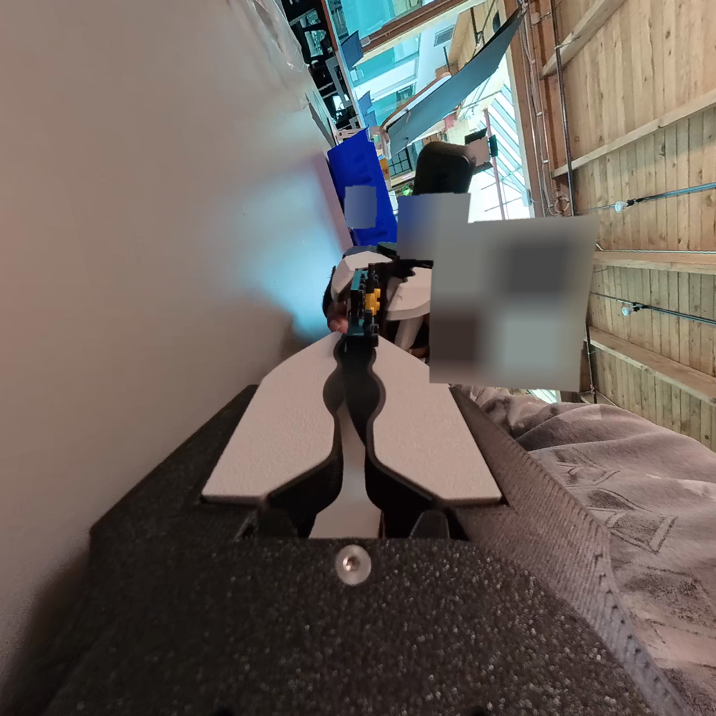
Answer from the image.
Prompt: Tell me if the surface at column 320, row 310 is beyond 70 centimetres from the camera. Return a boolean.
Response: False

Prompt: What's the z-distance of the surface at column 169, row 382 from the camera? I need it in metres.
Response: 0.106 metres

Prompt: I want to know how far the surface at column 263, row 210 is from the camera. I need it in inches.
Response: 8.9 inches

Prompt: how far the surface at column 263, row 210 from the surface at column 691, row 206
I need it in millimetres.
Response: 4228 millimetres

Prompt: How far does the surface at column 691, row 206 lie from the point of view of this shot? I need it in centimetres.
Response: 275.7 centimetres

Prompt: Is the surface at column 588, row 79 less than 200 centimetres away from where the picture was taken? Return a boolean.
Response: False

